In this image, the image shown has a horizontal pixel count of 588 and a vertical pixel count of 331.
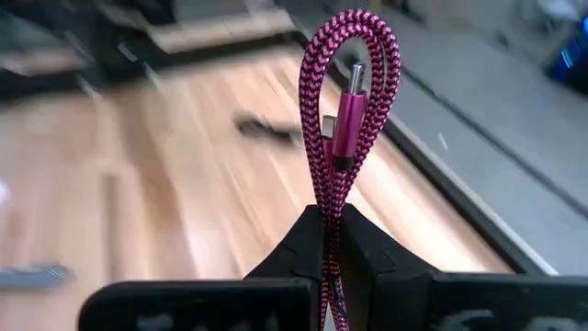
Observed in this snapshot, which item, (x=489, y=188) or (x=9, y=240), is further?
(x=489, y=188)

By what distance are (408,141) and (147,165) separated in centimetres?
38.3

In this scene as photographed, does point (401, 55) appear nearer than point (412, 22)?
Yes

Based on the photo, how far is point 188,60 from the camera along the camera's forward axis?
1.907 ft

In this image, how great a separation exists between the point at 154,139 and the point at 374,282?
461mm

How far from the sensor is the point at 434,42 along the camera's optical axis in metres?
2.535

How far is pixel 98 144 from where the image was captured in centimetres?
43.8

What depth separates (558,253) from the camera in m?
1.309

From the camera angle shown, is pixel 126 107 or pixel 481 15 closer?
pixel 126 107

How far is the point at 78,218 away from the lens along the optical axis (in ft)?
1.170

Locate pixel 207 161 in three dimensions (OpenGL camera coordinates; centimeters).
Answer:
(-13.2, 0.5, -42.4)

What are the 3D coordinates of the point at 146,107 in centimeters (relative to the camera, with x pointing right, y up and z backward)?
(-25.8, 9.7, -49.7)

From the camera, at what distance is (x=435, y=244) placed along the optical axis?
35.1 cm

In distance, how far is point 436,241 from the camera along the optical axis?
0.354 meters

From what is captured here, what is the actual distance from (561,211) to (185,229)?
71.20 inches

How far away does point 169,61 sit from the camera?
571 millimetres

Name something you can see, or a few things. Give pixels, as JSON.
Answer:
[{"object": "dark red cable", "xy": [349, 109]}]

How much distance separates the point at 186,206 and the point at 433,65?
239.1 centimetres
